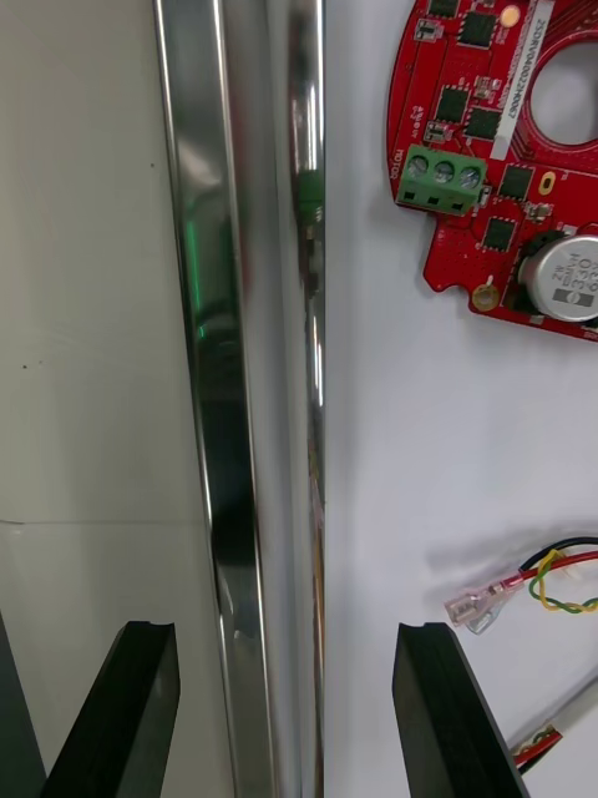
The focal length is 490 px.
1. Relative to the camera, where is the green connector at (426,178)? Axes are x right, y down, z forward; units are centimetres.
(2.7, -4.2, 9.4)
